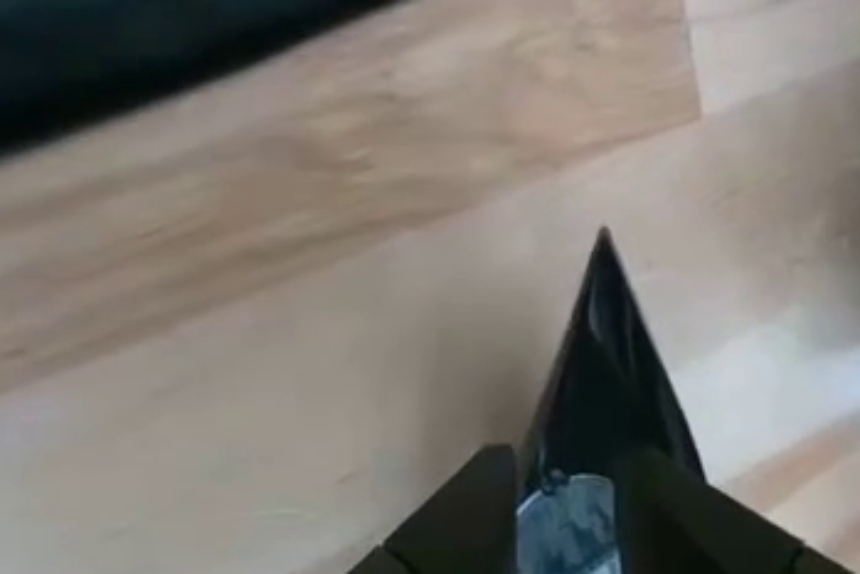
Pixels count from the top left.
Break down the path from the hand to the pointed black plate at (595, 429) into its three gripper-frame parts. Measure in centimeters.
0.5 centimetres right, then 0.0 centimetres up, then 1.8 centimetres forward
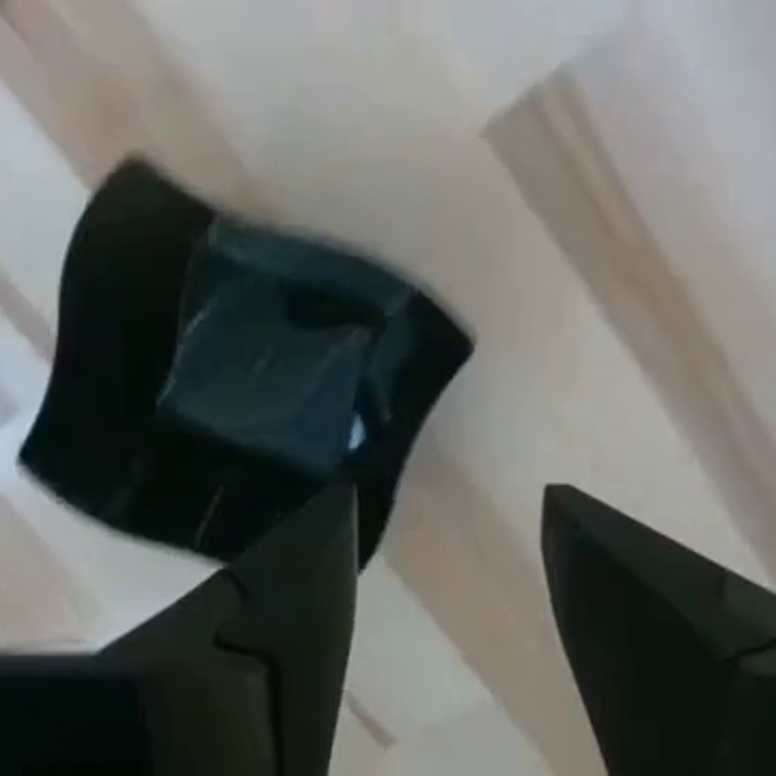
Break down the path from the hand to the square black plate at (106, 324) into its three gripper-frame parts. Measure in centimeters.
7.9 centimetres left, then 1.1 centimetres up, then 7.0 centimetres forward
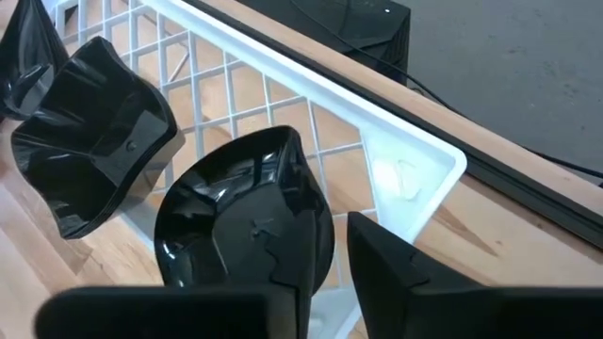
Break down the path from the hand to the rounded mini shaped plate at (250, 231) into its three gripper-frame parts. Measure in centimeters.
3.4 centimetres left, then 1.9 centimetres down, then 2.5 centimetres forward
